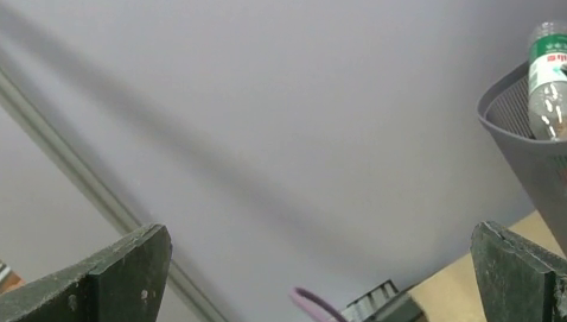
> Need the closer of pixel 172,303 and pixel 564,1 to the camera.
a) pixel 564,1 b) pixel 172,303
a)
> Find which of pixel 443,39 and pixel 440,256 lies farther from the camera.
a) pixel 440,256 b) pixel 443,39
a)
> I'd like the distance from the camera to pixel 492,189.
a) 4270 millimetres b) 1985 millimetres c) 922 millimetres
c)
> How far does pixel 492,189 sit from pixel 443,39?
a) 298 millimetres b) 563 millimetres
a)
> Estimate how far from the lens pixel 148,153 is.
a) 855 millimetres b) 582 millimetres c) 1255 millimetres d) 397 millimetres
a)
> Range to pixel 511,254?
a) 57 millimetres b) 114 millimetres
b)
